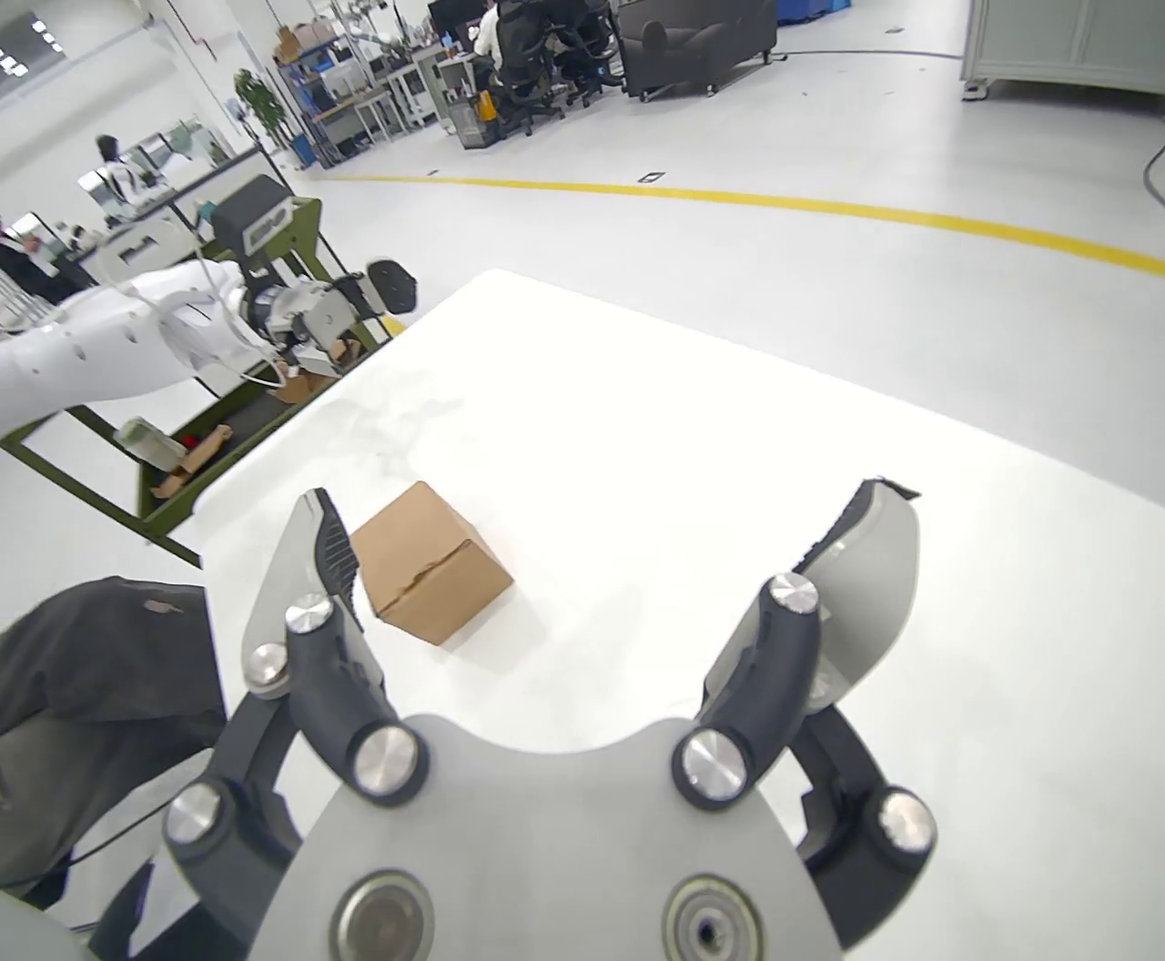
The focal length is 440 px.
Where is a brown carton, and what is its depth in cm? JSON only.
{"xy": [430, 571], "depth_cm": 30.3}
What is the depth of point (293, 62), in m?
2.88
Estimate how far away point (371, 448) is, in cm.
53.5
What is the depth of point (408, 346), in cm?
65.2
